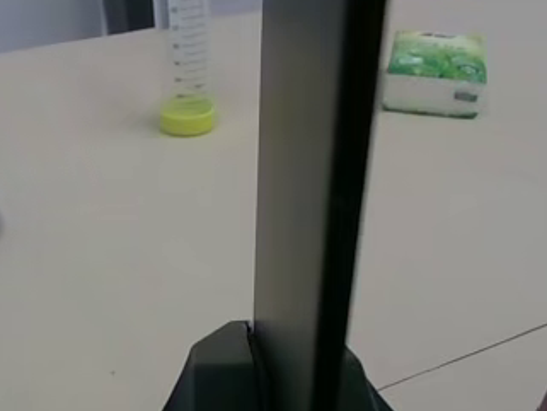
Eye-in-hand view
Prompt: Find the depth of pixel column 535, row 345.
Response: Approximately 23.2 centimetres

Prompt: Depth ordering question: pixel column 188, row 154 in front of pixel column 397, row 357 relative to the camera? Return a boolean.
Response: False

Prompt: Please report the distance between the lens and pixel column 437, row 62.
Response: Approximately 39.8 centimetres

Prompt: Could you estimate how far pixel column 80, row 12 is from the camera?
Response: Approximately 68.7 centimetres

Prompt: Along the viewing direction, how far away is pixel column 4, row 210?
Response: Approximately 30.4 centimetres

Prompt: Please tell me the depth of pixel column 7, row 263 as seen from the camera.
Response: Approximately 26.8 centimetres

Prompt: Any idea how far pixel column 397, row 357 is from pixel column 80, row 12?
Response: Approximately 57.6 centimetres

